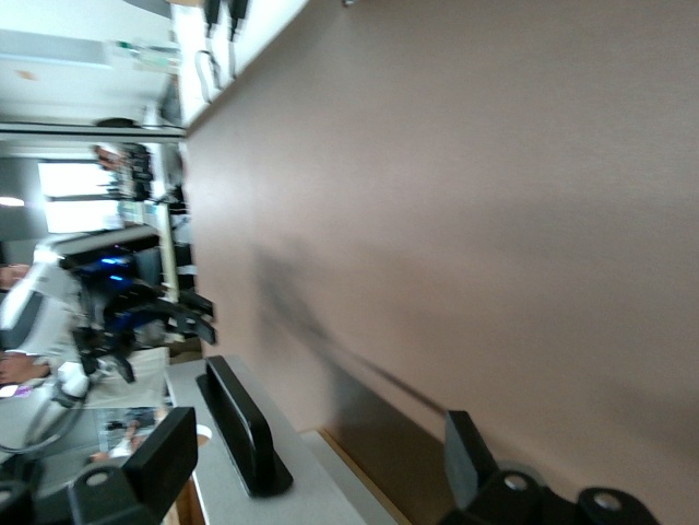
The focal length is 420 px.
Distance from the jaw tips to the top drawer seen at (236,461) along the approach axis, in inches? The top drawer seen at (236,461) lies ahead of the gripper tips, along the gripper axis, by 4.2 in.
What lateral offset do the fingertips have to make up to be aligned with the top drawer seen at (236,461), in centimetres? Centering the tool tip on the top drawer seen at (236,461) calls for a sideways translation of 6.5 cm left.
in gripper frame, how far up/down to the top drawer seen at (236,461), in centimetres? The TCP, moving up or down in the gripper's own frame to center on the top drawer seen at (236,461), needs to go 8.4 cm down.
